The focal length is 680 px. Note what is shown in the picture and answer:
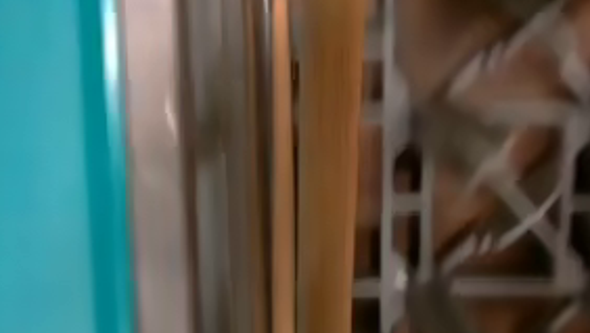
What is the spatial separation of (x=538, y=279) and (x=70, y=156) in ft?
0.50

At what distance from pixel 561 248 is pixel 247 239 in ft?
0.32

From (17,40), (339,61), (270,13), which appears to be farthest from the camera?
(17,40)

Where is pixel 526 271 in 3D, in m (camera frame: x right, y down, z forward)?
(0.072, 0.032, 0.207)

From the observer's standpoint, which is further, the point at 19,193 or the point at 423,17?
the point at 19,193

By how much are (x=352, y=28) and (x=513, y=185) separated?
0.460ft

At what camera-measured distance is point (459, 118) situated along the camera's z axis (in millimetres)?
200

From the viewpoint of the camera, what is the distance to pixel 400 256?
20.8 centimetres

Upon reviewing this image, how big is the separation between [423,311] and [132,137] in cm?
10.4

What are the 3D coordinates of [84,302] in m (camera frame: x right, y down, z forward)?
(-0.069, 0.045, 0.226)

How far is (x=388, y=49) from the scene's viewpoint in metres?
0.20

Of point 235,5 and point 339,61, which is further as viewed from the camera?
point 235,5

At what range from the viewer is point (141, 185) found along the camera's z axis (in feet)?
0.68

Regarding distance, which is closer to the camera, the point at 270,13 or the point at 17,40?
the point at 270,13

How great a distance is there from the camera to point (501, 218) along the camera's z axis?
0.20m

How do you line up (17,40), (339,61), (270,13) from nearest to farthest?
1. (339,61)
2. (270,13)
3. (17,40)

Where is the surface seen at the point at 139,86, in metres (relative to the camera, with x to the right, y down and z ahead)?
(-0.046, -0.023, 0.203)

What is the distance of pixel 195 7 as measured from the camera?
0.648ft

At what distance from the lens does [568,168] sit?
7.90 inches

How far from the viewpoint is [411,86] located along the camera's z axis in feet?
0.65

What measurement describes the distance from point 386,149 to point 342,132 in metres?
0.12

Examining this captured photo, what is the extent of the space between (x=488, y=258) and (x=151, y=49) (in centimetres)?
11.9

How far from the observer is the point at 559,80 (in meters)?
0.20
